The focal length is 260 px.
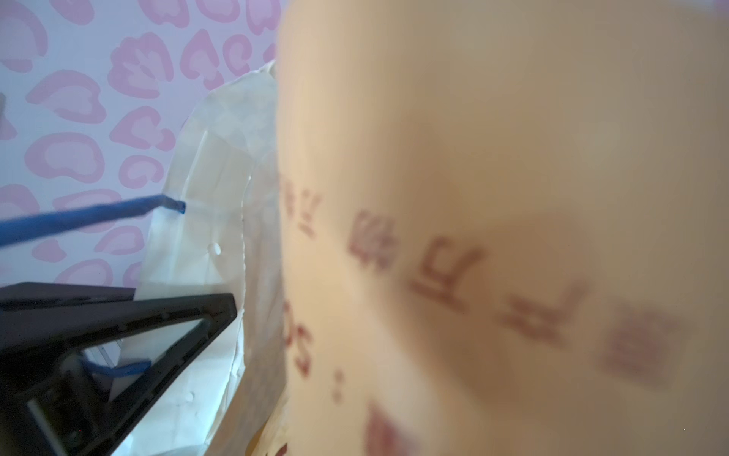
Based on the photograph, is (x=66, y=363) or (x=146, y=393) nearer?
(x=66, y=363)

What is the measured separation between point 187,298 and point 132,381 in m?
0.040

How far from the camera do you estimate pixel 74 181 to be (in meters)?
0.355

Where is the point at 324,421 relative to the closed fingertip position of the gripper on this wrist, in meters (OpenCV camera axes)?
(-0.017, 0.034, 0.025)

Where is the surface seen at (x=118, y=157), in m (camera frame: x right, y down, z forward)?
(-0.365, -0.100, 0.381)

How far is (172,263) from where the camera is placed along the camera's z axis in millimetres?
131

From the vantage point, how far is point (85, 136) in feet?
1.126

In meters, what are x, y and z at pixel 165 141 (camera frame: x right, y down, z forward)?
(-0.324, -0.135, 0.419)

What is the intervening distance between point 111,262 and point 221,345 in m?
0.457

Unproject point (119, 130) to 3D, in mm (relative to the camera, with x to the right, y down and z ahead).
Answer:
(-350, -134, 366)

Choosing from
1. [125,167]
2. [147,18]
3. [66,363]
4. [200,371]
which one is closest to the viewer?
[66,363]

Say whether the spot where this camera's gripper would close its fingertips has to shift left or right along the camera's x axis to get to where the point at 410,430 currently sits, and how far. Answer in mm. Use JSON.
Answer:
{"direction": "right", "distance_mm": 21}

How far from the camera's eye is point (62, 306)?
103mm

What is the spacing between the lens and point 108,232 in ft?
1.372

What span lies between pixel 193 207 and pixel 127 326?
0.059 meters

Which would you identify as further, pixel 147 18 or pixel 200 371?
pixel 147 18

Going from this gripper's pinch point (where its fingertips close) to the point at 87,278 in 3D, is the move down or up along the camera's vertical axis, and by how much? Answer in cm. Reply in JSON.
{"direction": "down", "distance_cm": 2.6}

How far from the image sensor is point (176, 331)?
0.433 ft

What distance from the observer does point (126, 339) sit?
0.119 metres

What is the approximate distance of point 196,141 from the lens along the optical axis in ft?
0.453

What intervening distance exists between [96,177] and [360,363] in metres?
0.494

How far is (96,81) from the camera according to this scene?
1.071 feet

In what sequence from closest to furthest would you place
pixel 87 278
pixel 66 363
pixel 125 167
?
pixel 66 363
pixel 125 167
pixel 87 278

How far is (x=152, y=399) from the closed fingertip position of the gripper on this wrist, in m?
0.104

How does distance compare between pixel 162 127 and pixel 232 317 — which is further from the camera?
pixel 162 127

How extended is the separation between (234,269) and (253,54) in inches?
18.05

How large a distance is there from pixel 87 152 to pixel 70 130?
31 millimetres
